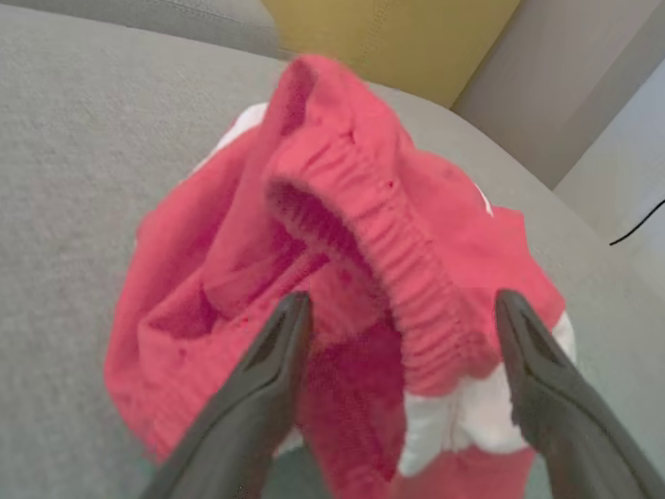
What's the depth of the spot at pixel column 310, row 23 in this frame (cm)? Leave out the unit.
65
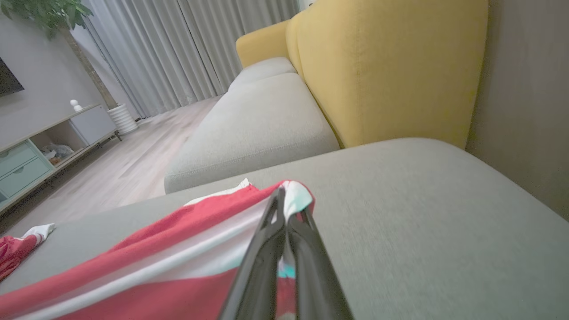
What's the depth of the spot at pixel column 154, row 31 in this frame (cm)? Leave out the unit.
304
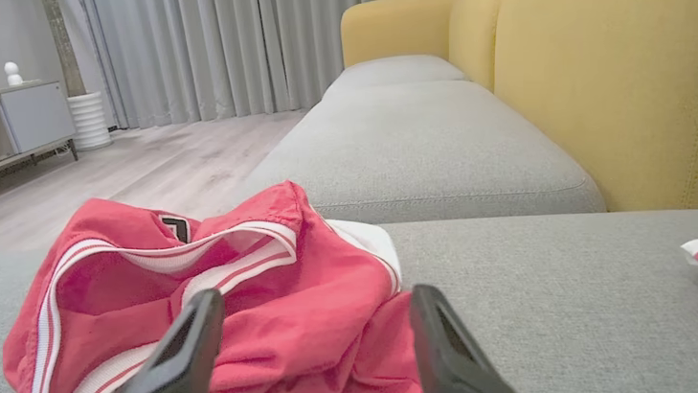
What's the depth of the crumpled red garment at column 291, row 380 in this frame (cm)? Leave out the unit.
21
